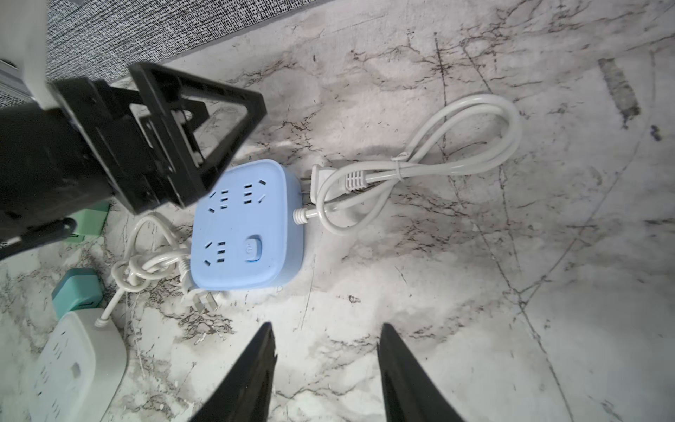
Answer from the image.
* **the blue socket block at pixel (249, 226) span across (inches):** 3.9
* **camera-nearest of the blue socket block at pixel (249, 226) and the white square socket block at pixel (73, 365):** blue socket block
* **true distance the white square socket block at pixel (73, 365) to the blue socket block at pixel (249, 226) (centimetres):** 22.9
